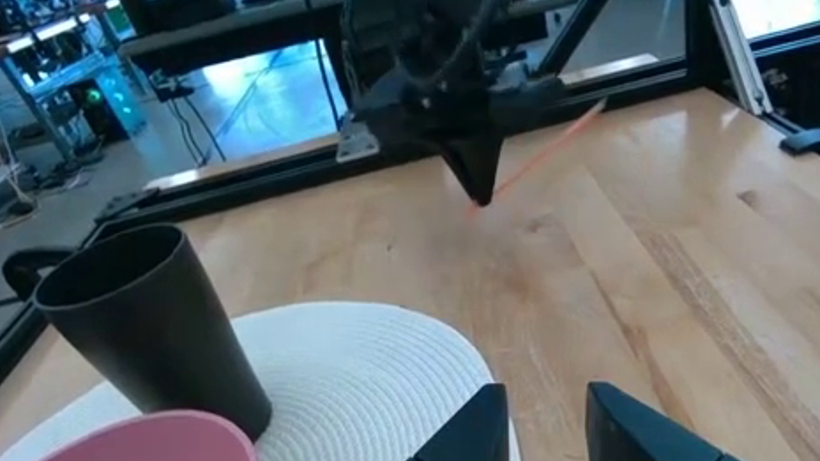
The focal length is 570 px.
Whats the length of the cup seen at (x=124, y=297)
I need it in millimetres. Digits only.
145
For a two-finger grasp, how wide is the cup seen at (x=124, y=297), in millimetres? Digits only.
75
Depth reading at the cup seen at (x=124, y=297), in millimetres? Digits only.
276
